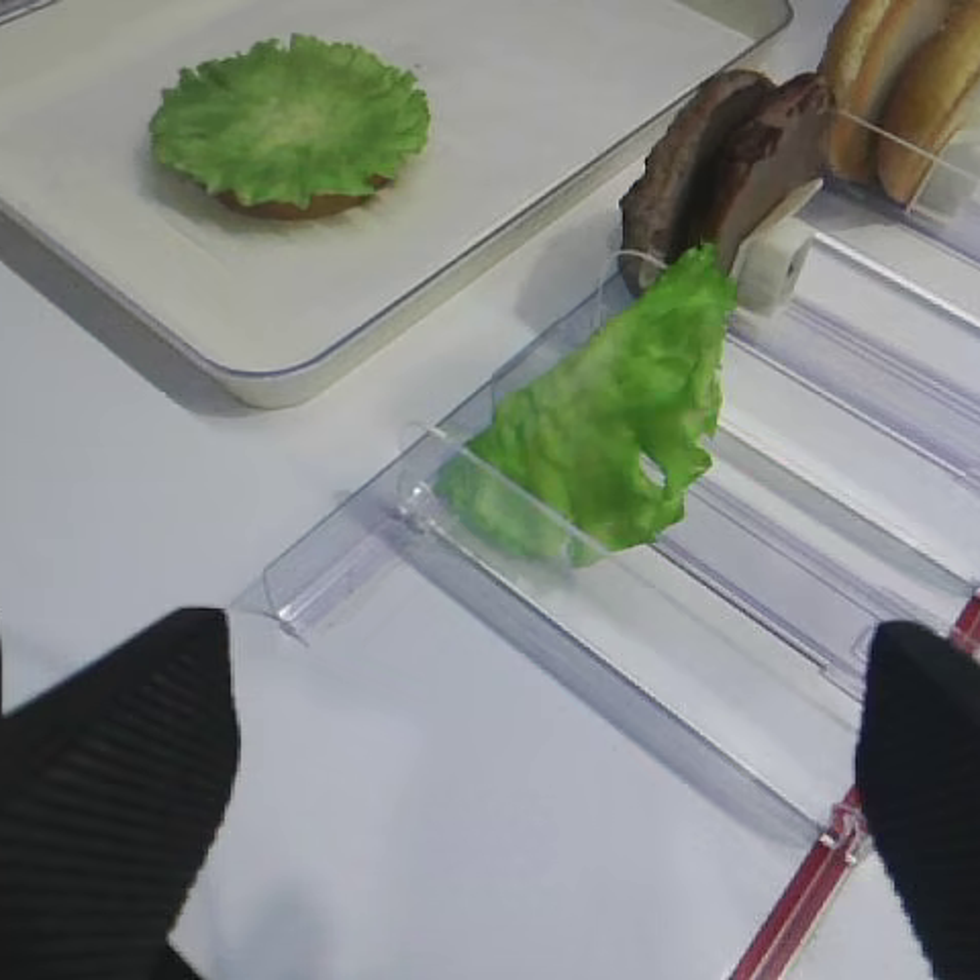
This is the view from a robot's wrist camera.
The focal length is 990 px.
remaining fingertip advance to the lettuce @ (x=278, y=123)? -> 34.4 cm
remaining fingertip advance to the red strip @ (x=805, y=899)? -> 10.3 cm
The lettuce @ (x=278, y=123) sits on which side of the fingers, left or right? -> left
The gripper needs to line up with the red strip @ (x=805, y=899); what side-to-side move does that take? -> right: 6.7 cm
